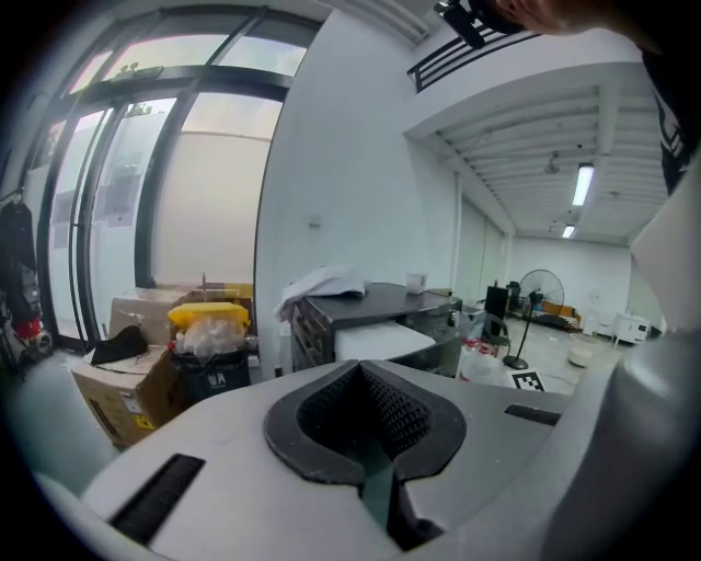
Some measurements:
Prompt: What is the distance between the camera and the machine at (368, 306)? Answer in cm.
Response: 44.6

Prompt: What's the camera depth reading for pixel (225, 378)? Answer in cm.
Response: 61.2

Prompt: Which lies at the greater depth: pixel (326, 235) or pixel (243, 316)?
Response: pixel (326, 235)

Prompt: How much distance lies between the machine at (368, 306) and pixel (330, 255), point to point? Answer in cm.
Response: 83.3

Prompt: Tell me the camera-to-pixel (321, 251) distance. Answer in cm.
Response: 117.2

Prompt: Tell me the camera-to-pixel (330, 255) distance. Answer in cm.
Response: 121.1

